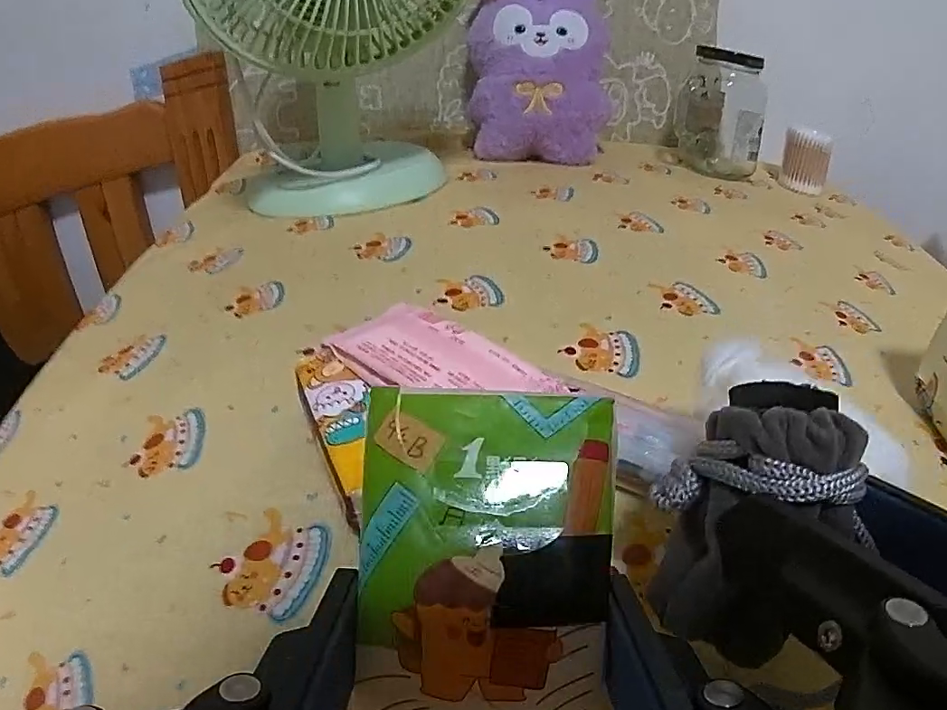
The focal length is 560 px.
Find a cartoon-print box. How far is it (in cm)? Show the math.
Pixel: (487, 495)
Endpoints: (361, 555), (608, 567)
Apparent size = √((608 - 361)² + (567 - 555)²) = 247 px
Physical size ≈ 4.9 cm
Depth = focal length × physical size / apparent size = 560 × 4.9 / 247 = 11.1 cm
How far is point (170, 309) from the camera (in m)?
0.28
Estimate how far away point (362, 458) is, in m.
0.16
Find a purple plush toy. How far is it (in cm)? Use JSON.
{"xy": [538, 42], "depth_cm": 42.1}
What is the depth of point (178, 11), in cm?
41.3
